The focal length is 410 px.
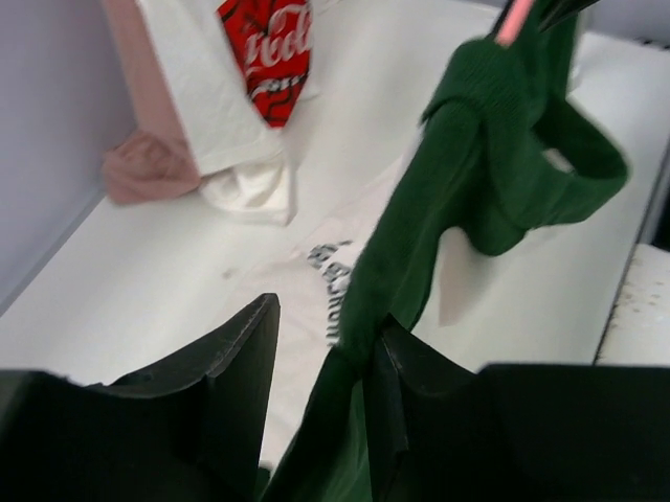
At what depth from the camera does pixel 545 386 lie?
0.110ft

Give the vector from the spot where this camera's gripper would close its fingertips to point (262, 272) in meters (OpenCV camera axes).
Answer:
(-0.086, 0.003, 0.398)

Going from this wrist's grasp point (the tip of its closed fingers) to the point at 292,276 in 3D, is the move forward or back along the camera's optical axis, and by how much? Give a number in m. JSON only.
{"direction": "forward", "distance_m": 0.389}

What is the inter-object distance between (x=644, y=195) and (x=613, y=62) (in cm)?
23.8

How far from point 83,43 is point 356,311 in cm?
62.1

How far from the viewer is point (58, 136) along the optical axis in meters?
0.563

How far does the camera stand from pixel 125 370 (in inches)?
20.32

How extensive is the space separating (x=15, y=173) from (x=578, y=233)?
0.737 meters

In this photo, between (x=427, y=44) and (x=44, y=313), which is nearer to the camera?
(x=44, y=313)

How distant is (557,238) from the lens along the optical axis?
51.6 cm

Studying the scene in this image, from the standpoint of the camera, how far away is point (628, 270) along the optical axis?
19.32 inches

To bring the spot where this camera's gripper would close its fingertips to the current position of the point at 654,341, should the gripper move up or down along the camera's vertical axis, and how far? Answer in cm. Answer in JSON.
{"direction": "down", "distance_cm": 7.7}

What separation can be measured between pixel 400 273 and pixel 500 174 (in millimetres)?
62

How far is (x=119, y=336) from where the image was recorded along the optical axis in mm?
537

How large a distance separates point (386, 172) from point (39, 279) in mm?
529

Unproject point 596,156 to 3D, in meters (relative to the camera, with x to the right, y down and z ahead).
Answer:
(0.132, -0.050, 0.202)

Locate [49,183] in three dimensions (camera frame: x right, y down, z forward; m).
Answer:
(-0.404, -0.106, 0.581)

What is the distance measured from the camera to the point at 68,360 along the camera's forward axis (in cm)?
53.2

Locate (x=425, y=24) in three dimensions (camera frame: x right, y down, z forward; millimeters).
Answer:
(164, -403, 701)

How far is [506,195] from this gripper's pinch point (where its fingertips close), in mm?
84

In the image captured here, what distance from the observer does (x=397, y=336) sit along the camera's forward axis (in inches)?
3.98

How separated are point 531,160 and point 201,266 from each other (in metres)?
0.485

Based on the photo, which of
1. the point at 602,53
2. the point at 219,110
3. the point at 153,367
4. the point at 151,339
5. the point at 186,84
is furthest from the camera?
the point at 602,53

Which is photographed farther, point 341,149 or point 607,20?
point 607,20

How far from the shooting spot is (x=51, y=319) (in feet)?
1.835

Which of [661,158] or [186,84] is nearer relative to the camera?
[186,84]

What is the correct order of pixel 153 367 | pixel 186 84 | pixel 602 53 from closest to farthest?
pixel 153 367 → pixel 186 84 → pixel 602 53
